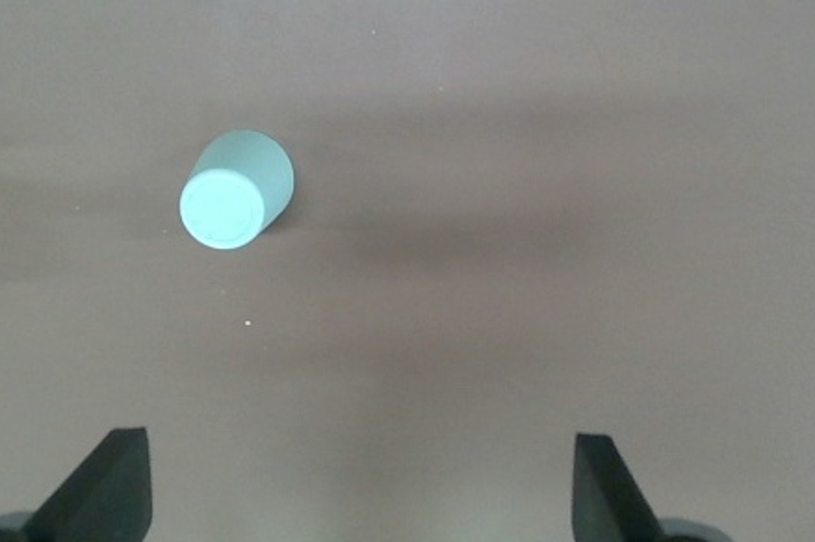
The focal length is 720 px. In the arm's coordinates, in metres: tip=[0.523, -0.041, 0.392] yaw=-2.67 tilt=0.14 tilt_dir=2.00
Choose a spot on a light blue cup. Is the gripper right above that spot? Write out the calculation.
Light blue cup: pixel (236, 190)
Where the gripper would land: (399, 138)
Error right in the image ~ -0.104 m
Error up in the image ~ -0.017 m
Image right, in the arm's axes = (cos(yaw), sin(yaw)) = (cos(-2.67), sin(-2.67)) = (-0.891, -0.454)
Image up, in the arm's axes = (-sin(yaw), cos(yaw)) = (0.454, -0.891)
Move = error right * image right + error up * image up = -0.104 * (-0.891, -0.454) + (-0.017) * (0.454, -0.891) = (0.085, 0.062) m
New position = tip + move = (0.523, -0.041) + (0.085, 0.062) = (0.608, 0.021) m
Distance to move = sqrt(0.085**2 + 0.062**2) = 0.105 m
Lined up (within 0.02 m)? 0.105 >= 0.02, so no
